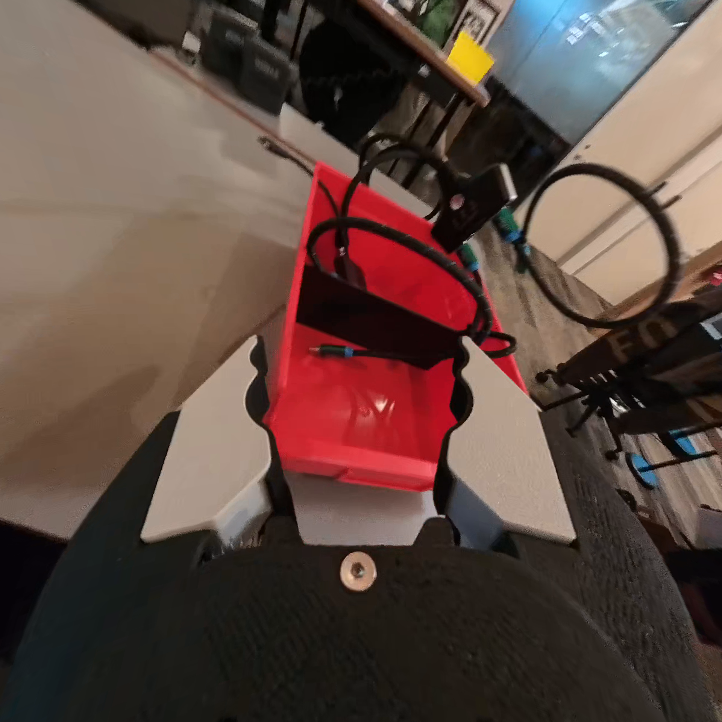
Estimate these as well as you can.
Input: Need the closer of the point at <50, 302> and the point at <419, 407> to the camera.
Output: point at <50, 302>
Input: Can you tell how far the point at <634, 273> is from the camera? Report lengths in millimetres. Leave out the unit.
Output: 3924
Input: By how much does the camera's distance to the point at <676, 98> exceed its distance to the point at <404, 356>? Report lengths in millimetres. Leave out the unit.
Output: 2450
